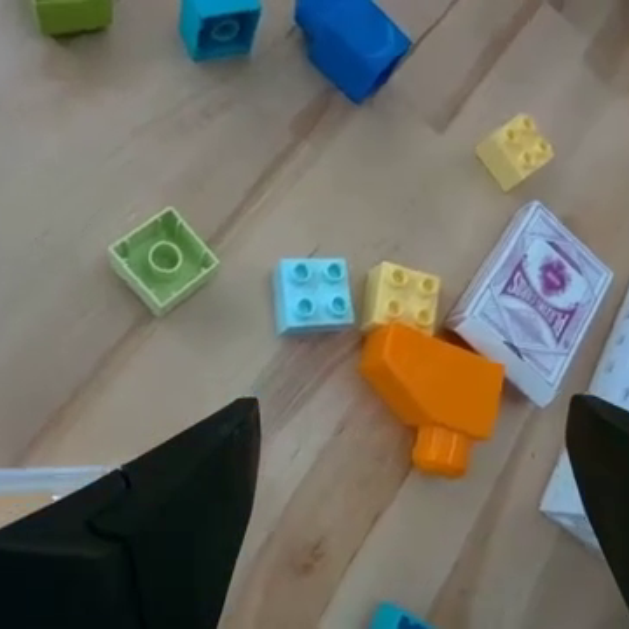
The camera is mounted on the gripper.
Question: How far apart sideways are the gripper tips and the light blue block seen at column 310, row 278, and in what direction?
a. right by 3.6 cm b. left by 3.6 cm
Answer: b. left by 3.6 cm

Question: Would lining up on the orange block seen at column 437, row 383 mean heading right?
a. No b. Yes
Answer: b. Yes

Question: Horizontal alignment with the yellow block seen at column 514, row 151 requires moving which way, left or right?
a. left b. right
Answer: b. right

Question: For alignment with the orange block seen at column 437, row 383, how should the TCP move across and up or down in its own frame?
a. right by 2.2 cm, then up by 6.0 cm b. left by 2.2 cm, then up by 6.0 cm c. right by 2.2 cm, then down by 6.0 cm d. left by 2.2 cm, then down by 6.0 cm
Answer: c. right by 2.2 cm, then down by 6.0 cm

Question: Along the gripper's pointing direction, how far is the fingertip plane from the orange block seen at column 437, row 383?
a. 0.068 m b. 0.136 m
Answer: b. 0.136 m

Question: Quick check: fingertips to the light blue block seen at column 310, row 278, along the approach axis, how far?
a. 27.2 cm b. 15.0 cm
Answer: b. 15.0 cm

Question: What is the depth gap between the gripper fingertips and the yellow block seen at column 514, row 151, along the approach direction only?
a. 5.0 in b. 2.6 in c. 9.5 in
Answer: c. 9.5 in

